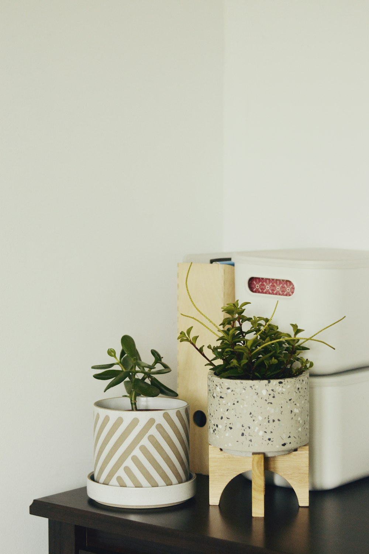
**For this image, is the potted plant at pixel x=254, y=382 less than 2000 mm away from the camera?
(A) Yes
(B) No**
(A) Yes

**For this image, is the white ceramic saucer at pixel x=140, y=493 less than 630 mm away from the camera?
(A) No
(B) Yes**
(A) No

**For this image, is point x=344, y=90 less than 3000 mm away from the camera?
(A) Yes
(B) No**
(A) Yes

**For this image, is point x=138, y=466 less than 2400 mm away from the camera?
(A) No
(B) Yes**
(B) Yes

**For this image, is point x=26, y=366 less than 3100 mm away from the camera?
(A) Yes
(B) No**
(A) Yes

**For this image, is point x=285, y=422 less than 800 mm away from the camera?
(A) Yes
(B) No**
(B) No

